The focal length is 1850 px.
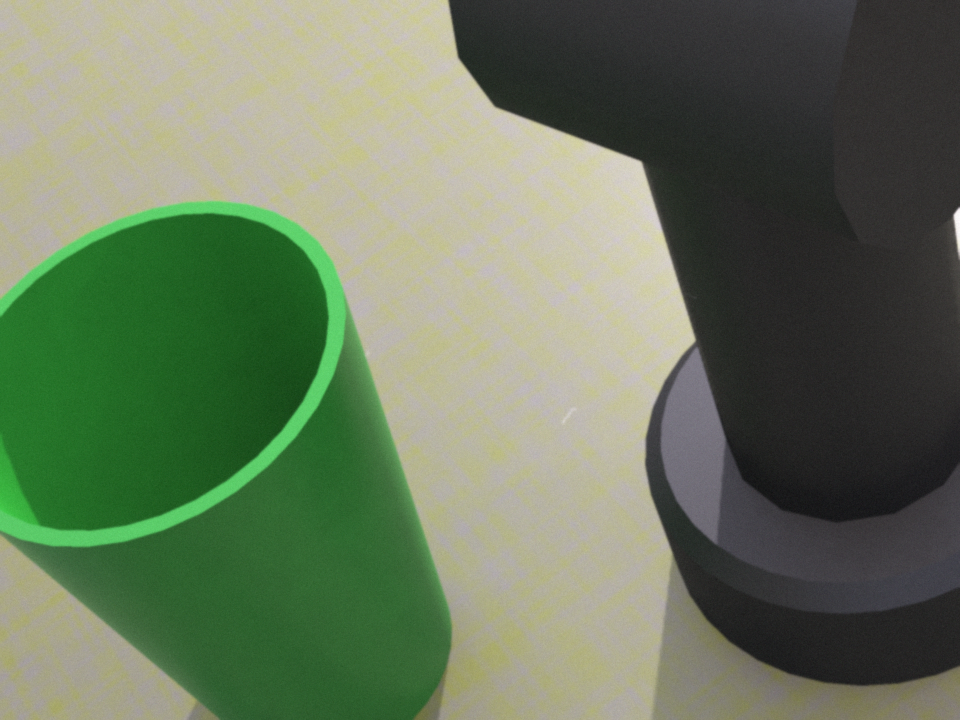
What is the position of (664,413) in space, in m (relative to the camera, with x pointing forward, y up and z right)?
(0.366, -0.011, 0.036)

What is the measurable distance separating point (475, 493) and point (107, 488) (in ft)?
0.281

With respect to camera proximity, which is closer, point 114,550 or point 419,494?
point 114,550

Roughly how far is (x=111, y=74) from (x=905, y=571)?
12.12 inches

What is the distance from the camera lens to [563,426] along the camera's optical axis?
416 mm

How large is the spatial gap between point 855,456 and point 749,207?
0.218 feet

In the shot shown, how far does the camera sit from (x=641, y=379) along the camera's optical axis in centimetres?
41.8

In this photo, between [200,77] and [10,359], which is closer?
[10,359]

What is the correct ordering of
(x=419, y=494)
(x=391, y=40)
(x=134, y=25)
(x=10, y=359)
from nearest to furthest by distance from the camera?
(x=10, y=359)
(x=419, y=494)
(x=391, y=40)
(x=134, y=25)

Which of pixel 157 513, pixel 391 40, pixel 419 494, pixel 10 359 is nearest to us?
pixel 10 359

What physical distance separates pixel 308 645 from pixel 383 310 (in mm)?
132

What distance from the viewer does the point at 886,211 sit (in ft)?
0.838

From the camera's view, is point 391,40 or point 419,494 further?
point 391,40

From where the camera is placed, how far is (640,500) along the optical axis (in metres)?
0.397

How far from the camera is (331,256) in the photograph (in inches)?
18.52

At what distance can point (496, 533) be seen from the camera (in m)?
0.402

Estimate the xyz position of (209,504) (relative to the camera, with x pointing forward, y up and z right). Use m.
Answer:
(0.296, -0.023, -0.043)

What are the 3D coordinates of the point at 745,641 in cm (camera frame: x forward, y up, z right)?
(35.8, -5.4, 5.1)

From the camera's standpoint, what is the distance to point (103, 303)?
0.352 m

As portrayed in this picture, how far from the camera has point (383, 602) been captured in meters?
0.348

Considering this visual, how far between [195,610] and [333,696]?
0.048 metres

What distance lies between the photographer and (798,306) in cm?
29.3

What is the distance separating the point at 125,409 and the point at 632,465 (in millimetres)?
111
